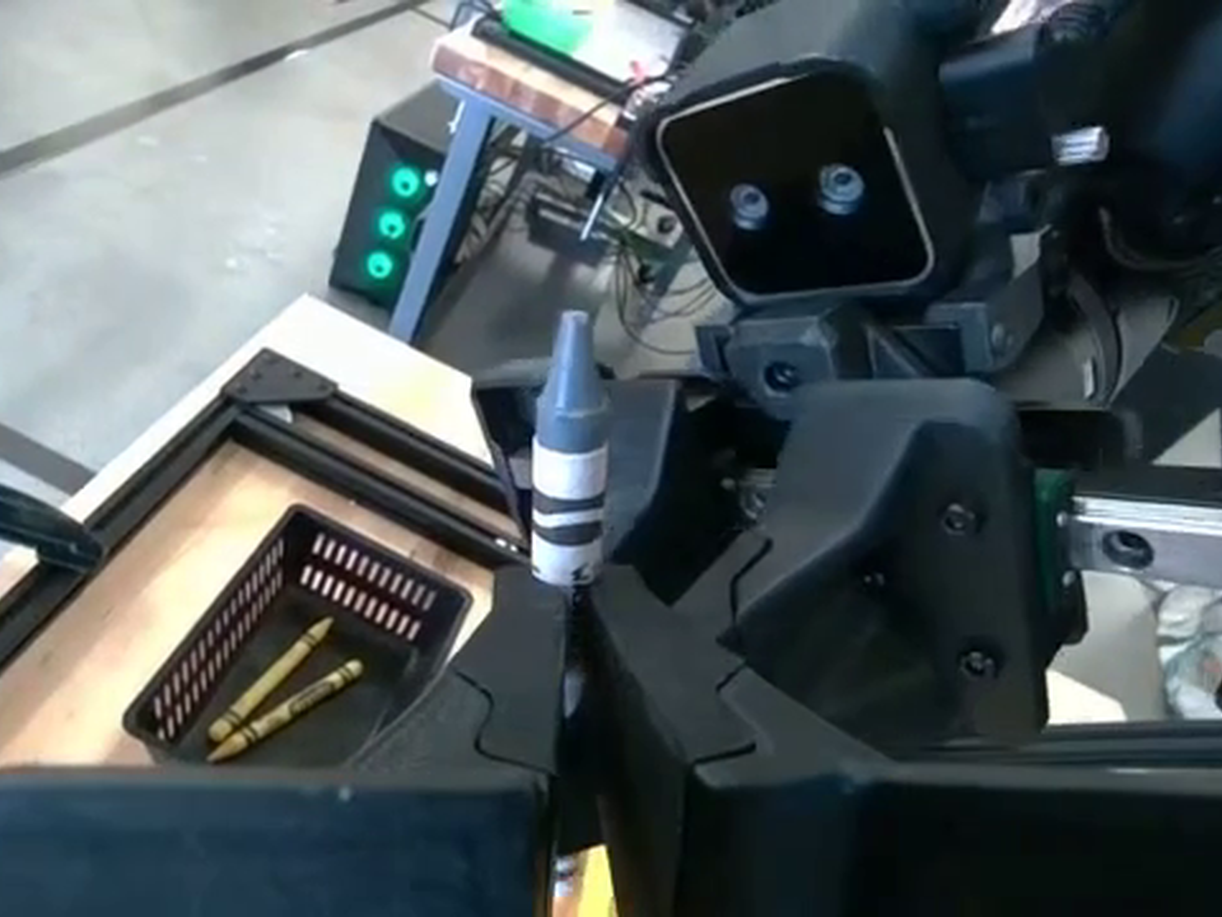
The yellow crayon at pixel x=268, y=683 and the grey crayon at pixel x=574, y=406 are 37.2 cm apart.
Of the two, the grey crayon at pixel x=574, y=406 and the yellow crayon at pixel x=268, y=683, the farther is the yellow crayon.
